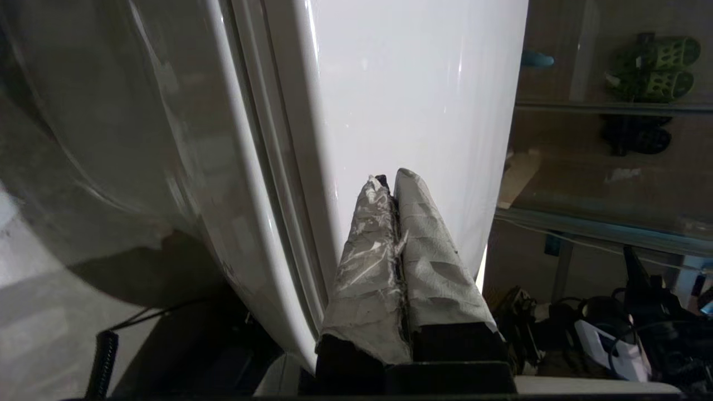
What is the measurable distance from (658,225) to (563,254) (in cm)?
30.1

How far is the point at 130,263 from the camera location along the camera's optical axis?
56.7cm

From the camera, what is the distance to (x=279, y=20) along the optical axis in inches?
6.58

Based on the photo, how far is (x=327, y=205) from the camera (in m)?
0.214

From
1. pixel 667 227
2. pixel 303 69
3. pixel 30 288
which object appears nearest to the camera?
pixel 303 69

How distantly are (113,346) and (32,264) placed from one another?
175 millimetres

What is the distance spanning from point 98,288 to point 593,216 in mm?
1360

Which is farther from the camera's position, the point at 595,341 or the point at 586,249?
the point at 586,249

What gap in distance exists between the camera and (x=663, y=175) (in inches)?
53.11

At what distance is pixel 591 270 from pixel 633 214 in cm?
23.4

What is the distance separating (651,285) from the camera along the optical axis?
62.5 centimetres

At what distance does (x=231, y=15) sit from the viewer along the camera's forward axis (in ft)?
0.553

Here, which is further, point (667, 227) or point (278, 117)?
point (667, 227)

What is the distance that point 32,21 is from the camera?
374 millimetres

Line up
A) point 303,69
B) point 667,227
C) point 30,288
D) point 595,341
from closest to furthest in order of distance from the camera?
point 303,69 < point 30,288 < point 595,341 < point 667,227

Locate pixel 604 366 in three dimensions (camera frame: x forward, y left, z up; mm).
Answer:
(661, -452, -293)

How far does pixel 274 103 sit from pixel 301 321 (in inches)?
6.56

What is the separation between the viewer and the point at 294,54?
0.572 ft

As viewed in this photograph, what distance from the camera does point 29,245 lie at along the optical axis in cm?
46.5

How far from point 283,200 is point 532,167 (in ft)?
5.289

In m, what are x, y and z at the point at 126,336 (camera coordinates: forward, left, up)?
(0.572, 0.372, -0.206)

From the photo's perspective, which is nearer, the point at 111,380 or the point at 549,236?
the point at 111,380

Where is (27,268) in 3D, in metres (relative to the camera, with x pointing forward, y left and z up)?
(0.465, 0.433, -0.080)
